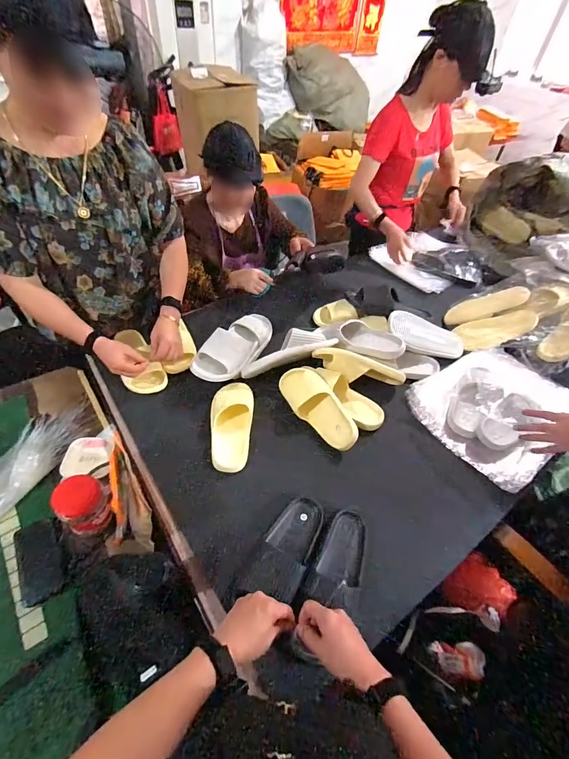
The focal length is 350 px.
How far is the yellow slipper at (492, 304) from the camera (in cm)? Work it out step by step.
Edges: (443, 318), (530, 294)
Actual span across the view ≈ 29.8 cm
Apparent span = √((530 - 443)² + (318 - 294)²) = 90 px
Distance = focal length × actual span / apparent span = 350 × 29.8 / 90 = 115.9 cm
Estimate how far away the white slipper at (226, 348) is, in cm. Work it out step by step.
Edges: (200, 379), (263, 316)
Actual span across the view ≈ 25.1 cm
Apparent span = √((263 - 200)² + (379 - 316)²) = 89 px
Distance = focal length × actual span / apparent span = 350 × 25.1 / 89 = 98.7 cm
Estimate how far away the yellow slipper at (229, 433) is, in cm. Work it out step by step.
Edges: (235, 382), (225, 473)
Actual span across the view ≈ 22.4 cm
Apparent span = √((235 - 225)² + (473 - 382)²) = 92 px
Distance = focal length × actual span / apparent span = 350 × 22.4 / 92 = 85.2 cm
